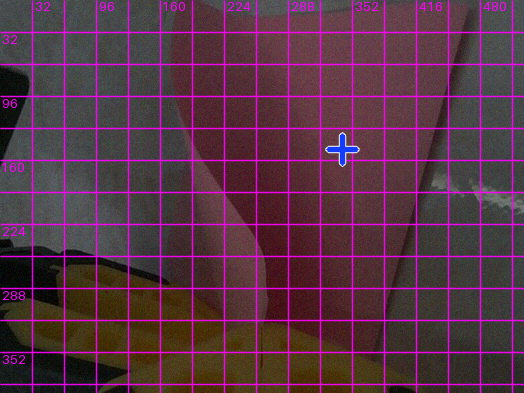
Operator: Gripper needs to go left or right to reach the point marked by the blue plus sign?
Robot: right
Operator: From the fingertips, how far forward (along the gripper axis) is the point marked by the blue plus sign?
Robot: 0.028 meters
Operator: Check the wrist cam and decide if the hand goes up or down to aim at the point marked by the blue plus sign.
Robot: up
